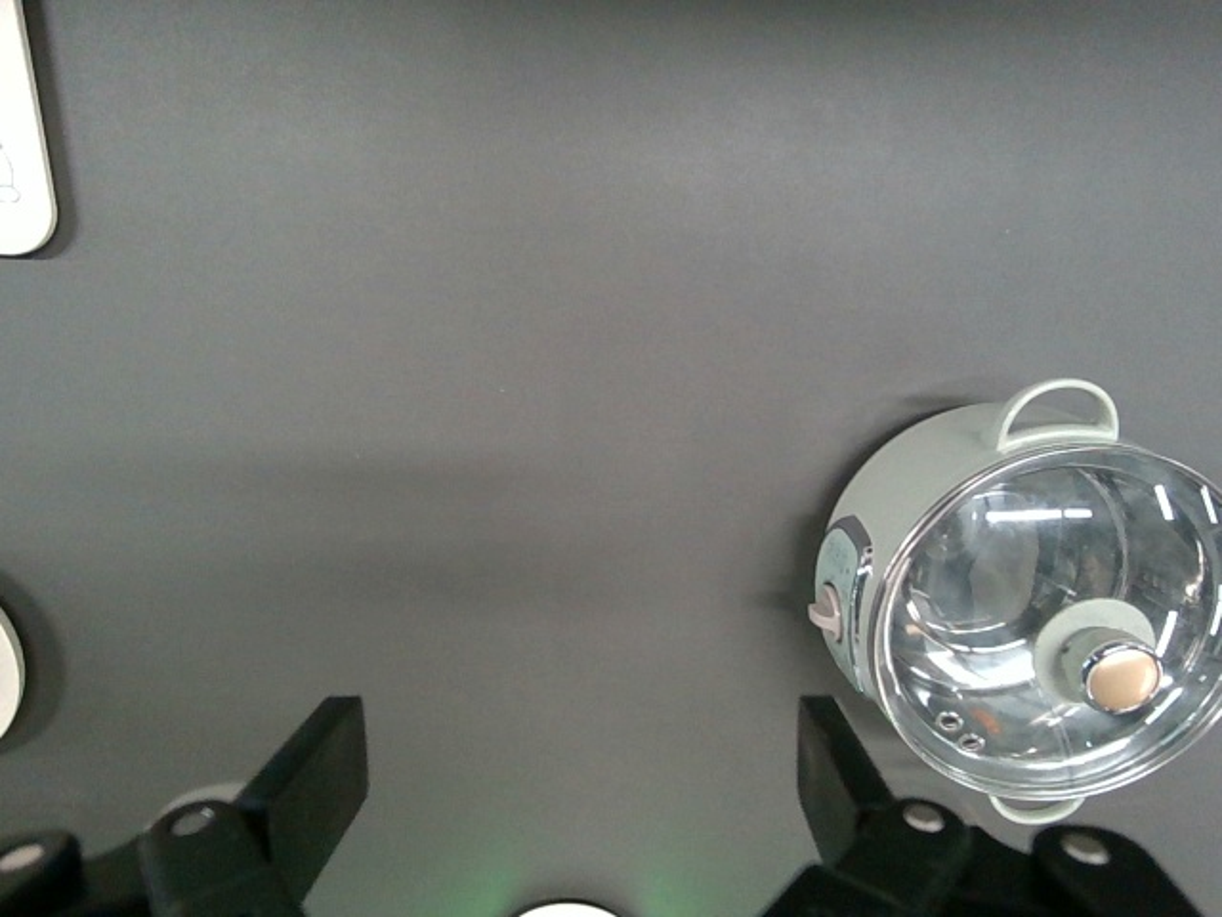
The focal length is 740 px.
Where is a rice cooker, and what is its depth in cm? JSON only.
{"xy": [1020, 564], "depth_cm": 54.4}
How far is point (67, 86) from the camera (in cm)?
50.5
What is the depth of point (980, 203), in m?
0.517
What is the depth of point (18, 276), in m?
0.537
